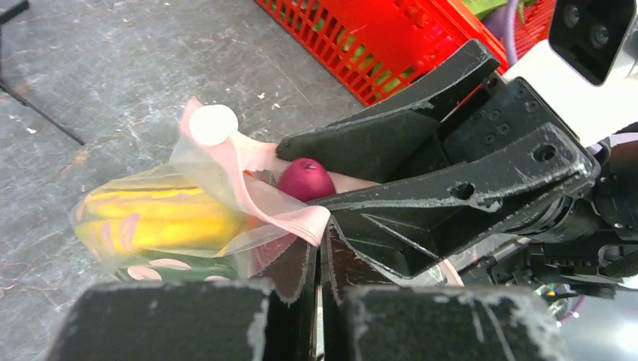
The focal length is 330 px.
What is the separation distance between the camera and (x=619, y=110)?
0.139 m

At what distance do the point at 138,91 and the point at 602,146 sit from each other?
1.512 feet

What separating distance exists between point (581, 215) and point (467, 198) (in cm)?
11.6

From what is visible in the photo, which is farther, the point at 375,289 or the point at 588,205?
the point at 588,205

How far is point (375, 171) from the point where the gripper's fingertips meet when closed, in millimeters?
70

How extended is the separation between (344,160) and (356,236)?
49 millimetres

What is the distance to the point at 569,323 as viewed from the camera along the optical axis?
0.547 meters

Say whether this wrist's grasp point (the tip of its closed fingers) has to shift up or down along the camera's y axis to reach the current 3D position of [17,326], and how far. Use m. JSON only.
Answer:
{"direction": "down", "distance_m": 0.127}

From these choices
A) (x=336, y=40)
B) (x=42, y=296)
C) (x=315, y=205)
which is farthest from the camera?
(x=336, y=40)

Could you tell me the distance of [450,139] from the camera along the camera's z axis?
180mm

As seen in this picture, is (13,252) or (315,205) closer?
(315,205)

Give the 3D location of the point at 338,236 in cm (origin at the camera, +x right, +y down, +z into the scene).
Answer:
(0.5, 1.9, 11.5)

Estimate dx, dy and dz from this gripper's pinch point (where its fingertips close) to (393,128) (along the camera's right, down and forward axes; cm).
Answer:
(4.0, -4.7, 2.9)

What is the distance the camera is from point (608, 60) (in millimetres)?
133

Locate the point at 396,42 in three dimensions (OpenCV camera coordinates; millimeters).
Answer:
(80, -155, 361)

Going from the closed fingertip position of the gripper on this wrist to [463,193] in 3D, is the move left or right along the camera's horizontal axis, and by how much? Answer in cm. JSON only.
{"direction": "right", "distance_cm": 6.0}

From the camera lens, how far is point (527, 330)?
0.030 metres

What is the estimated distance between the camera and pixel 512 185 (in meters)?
0.125

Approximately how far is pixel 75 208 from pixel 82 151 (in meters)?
0.067

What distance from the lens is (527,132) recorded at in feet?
0.479

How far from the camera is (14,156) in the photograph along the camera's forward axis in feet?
1.153

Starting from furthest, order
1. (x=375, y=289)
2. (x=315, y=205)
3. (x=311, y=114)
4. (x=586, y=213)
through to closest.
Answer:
1. (x=311, y=114)
2. (x=586, y=213)
3. (x=315, y=205)
4. (x=375, y=289)

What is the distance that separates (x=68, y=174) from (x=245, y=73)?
0.249 metres

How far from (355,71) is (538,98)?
333mm

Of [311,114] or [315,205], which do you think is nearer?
[315,205]

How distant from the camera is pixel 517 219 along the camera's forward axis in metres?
0.138

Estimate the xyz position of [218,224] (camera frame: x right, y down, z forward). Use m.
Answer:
(-0.053, 0.021, 0.162)
